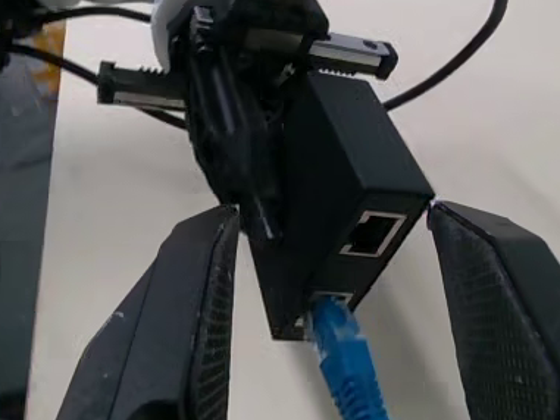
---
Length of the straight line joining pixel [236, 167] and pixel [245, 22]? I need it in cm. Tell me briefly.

My estimate is 5.0 centimeters.

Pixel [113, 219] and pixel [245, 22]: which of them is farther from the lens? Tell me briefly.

Pixel [113, 219], I'd say.

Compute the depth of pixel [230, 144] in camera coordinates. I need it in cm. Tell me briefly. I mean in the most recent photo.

14.2 centimeters from the camera.

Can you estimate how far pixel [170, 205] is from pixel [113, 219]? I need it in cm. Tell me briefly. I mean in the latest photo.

About 3.1 centimeters, straight-line.

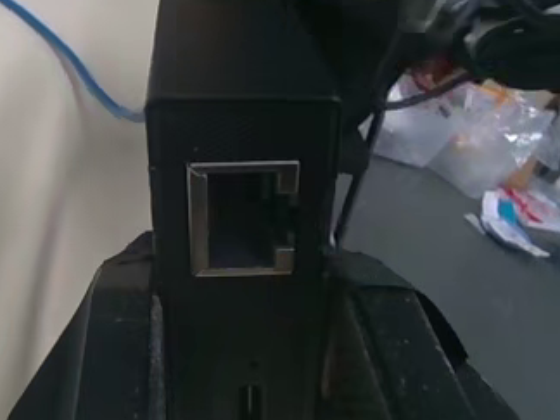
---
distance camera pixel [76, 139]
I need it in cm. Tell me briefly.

Approximately 31.0 centimeters.

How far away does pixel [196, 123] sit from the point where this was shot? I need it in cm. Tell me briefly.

I'd say 7.6 centimeters.

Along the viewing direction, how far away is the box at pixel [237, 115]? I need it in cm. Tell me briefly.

Roughly 7.7 centimeters from the viewpoint.

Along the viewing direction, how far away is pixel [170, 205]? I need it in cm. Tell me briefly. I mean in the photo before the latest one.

Pixel [170, 205] sits about 31.5 centimeters away.

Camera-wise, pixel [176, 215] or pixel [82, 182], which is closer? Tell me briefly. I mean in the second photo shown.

Pixel [176, 215], it seems.

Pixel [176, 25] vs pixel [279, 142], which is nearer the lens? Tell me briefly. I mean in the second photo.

Pretty sure it's pixel [279, 142].

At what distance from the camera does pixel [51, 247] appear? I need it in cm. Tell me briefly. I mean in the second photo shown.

24.5 centimeters or so.

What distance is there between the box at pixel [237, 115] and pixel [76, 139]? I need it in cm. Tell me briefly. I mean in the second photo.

Around 25.1 centimeters.

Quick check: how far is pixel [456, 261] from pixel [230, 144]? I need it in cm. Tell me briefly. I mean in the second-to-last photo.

It's about 6.8 centimeters.

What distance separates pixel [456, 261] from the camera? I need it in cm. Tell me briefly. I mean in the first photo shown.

9.3 centimeters.

